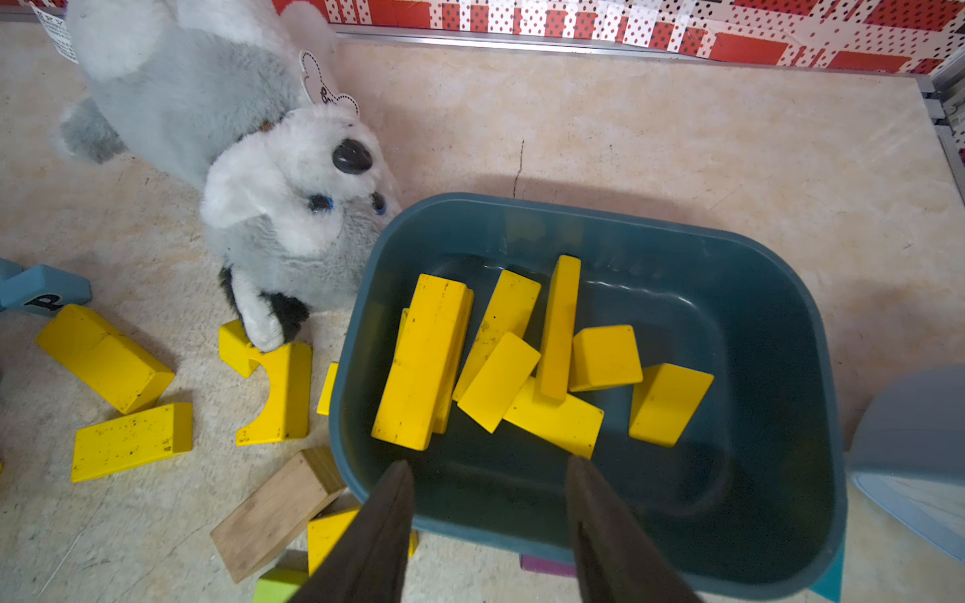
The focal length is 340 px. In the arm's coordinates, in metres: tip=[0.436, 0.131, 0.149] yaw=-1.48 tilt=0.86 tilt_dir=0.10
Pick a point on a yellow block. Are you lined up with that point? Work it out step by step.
Yellow block: pixel (142, 438)
Spot straight below the gripper: (489, 466)
Gap right in the image ~ -0.220 m
Gap up in the image ~ 0.013 m
Image right, in the arm's axes = (cos(yaw), sin(yaw)) = (cos(-1.48), sin(-1.48)) = (0.091, -0.996)
Image up, in the arm's axes = (-sin(yaw), cos(yaw)) = (0.996, 0.091)
Move = gap right * image right + gap up * image up = -0.220 * (0.091, -0.996) + 0.013 * (0.996, 0.091) = (-0.007, 0.220) m
Target = tip + move = (0.436, 0.131) + (-0.007, 0.220) = (0.429, 0.351) m
Length of the move = sqrt((-0.007)**2 + 0.220**2) = 0.220 m
Lined up (within 0.02 m)? 0.220 >= 0.02, so no
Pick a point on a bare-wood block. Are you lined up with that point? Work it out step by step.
Bare-wood block: pixel (253, 534)
Spot straight below the gripper: (489, 466)
Gap right in the image ~ -0.128 m
Gap up in the image ~ -0.032 m
Image right, in the arm's axes = (cos(yaw), sin(yaw)) = (cos(-1.48), sin(-1.48)) = (0.091, -0.996)
Image up, in the arm's axes = (-sin(yaw), cos(yaw)) = (0.996, 0.091)
Move = gap right * image right + gap up * image up = -0.128 * (0.091, -0.996) + (-0.032) * (0.996, 0.091) = (-0.044, 0.125) m
Target = tip + move = (0.436, 0.131) + (-0.044, 0.125) = (0.392, 0.256) m
Length of the move = sqrt((-0.044)**2 + 0.125**2) = 0.133 m
Lined up (within 0.02 m)? 0.133 >= 0.02, so no
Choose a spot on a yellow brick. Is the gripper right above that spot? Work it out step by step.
Yellow brick: pixel (668, 396)
Spot straight below the gripper: (489, 466)
Gap right in the image ~ 0.106 m
Gap up in the image ~ 0.038 m
Image right, in the arm's axes = (cos(yaw), sin(yaw)) = (cos(-1.48), sin(-1.48)) = (0.091, -0.996)
Image up, in the arm's axes = (-sin(yaw), cos(yaw)) = (0.996, 0.091)
Move = gap right * image right + gap up * image up = 0.106 * (0.091, -0.996) + 0.038 * (0.996, 0.091) = (0.047, -0.102) m
Target = tip + move = (0.436, 0.131) + (0.047, -0.102) = (0.483, 0.029) m
Length of the move = sqrt(0.047**2 + (-0.102)**2) = 0.112 m
Lined up (within 0.02 m)? 0.112 >= 0.02, so no
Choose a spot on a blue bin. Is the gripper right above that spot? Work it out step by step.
Blue bin: pixel (735, 499)
Spot straight below the gripper: (489, 466)
Gap right in the image ~ 0.144 m
Gap up in the image ~ -0.015 m
Image right, in the arm's axes = (cos(yaw), sin(yaw)) = (cos(-1.48), sin(-1.48)) = (0.091, -0.996)
Image up, in the arm's axes = (-sin(yaw), cos(yaw)) = (0.996, 0.091)
Move = gap right * image right + gap up * image up = 0.144 * (0.091, -0.996) + (-0.015) * (0.996, 0.091) = (-0.002, -0.145) m
Target = tip + move = (0.436, 0.131) + (-0.002, -0.145) = (0.434, -0.014) m
Length of the move = sqrt((-0.002)**2 + (-0.145)**2) = 0.145 m
Lined up (within 0.02 m)? 0.145 >= 0.02, so no
